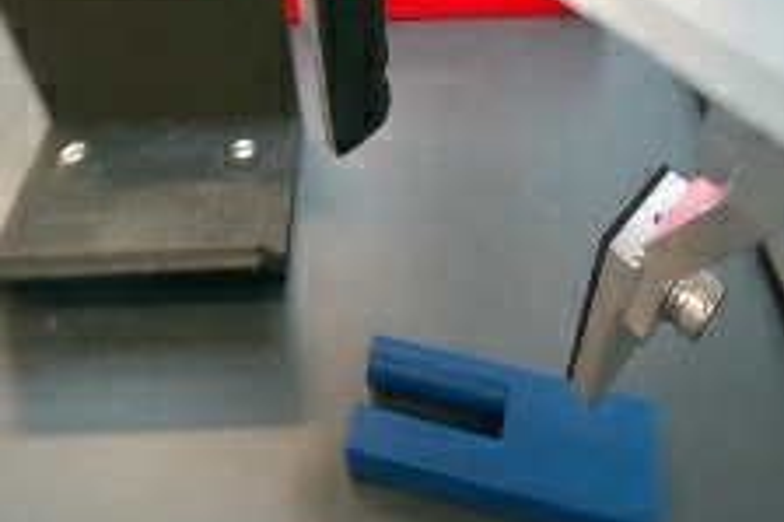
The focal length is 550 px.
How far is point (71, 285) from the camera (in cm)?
22.3
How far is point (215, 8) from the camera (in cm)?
23.2
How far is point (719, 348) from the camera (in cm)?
21.7
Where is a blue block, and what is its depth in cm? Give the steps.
Position in the image: (561, 464)
Edges: (377, 407), (655, 479)
Apparent size = sqrt((655 - 377)^2 + (479 - 407)^2) = 287 px
Real size: about 9.6 cm
Depth = focal length * real size / apparent size = 550 * 9.6 / 287 = 18.4 cm
